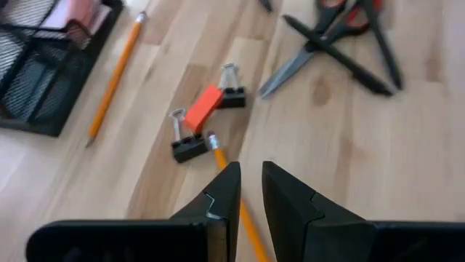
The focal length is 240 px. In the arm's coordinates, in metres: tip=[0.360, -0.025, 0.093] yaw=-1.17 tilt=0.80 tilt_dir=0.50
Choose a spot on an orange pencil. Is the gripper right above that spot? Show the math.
Orange pencil: at (245, 217)
Going straight down, the gripper lands at: (258, 208)
Offset right in the image ≈ -0.012 m
Offset up in the image ≈ -0.008 m
Image right, in the arm's axes = (cos(yaw), sin(yaw)) = (cos(-1.17), sin(-1.17)) = (0.390, -0.921)
Image up, in the arm's axes = (-sin(yaw), cos(yaw)) = (0.921, 0.390)
Move = offset right * image right + offset up * image up = -0.012 * (0.390, -0.921) + (-0.008) * (0.921, 0.390) = (-0.012, 0.008) m
New position = tip + move = (0.360, -0.025) + (-0.012, 0.008) = (0.348, -0.017) m
Length of the move = sqrt((-0.012)^2 + 0.008^2) = 0.014 m
Lined up (within 0.02 m)? 0.014 < 0.02, so yes
